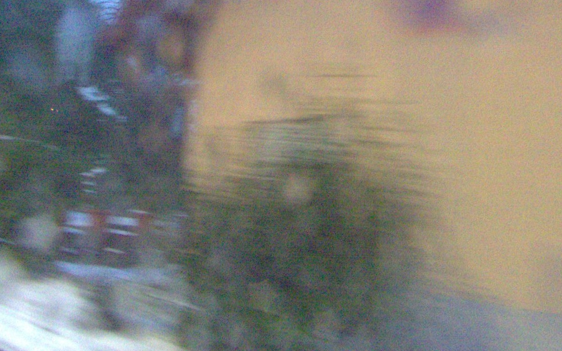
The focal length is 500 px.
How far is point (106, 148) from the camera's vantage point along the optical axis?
12101mm

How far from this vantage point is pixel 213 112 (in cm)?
689

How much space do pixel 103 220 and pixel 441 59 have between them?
7012 millimetres

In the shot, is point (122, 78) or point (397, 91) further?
point (122, 78)

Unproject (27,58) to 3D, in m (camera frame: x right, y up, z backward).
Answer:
(-5.78, 2.56, -10.93)

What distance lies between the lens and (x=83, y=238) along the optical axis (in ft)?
26.4

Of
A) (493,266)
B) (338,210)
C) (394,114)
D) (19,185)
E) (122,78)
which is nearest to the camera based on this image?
(338,210)

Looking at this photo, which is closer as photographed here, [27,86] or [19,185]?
[19,185]

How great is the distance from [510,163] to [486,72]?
2.75 ft

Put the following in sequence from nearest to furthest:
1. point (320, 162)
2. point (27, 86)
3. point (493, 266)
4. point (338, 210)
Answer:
1. point (338, 210)
2. point (320, 162)
3. point (493, 266)
4. point (27, 86)

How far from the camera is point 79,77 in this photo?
44.8ft

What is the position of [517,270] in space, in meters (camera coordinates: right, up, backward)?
(2.00, -0.78, -4.54)

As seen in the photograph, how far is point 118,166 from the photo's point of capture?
38.7 ft

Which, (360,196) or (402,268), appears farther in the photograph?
(360,196)

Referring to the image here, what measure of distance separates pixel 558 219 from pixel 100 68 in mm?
12540

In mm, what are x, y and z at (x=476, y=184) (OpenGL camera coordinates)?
(1755, -76, -4800)

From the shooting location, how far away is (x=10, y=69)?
34.3 ft

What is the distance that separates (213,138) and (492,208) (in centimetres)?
360

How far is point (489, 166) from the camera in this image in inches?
187

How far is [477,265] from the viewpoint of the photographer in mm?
4722

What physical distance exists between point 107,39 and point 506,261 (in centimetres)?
555

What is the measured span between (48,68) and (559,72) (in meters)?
10.4

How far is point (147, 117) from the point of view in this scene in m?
13.9
